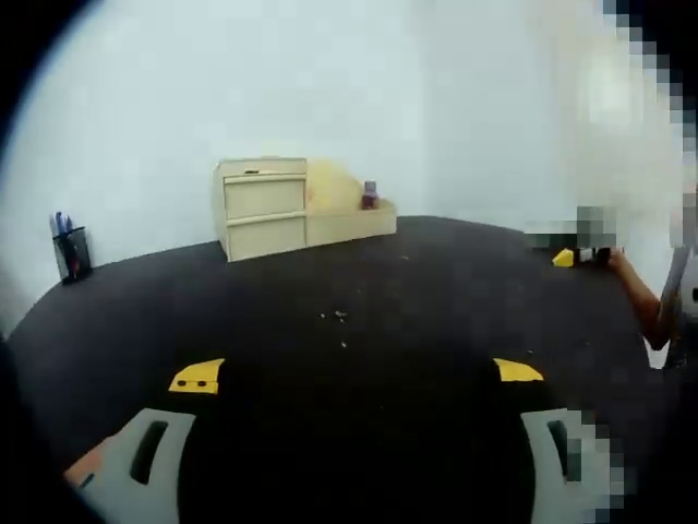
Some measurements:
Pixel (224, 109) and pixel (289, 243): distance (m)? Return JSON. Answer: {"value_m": 0.367}
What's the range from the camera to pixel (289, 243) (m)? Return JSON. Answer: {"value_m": 0.357}
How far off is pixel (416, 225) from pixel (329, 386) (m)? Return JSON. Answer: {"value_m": 0.561}
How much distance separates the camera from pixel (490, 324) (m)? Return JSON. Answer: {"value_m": 0.151}
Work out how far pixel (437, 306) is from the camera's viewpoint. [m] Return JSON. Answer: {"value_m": 0.184}
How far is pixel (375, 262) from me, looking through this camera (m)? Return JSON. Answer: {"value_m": 0.299}
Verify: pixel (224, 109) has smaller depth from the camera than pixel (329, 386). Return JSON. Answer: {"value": false}
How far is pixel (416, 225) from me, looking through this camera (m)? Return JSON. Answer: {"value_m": 0.610}
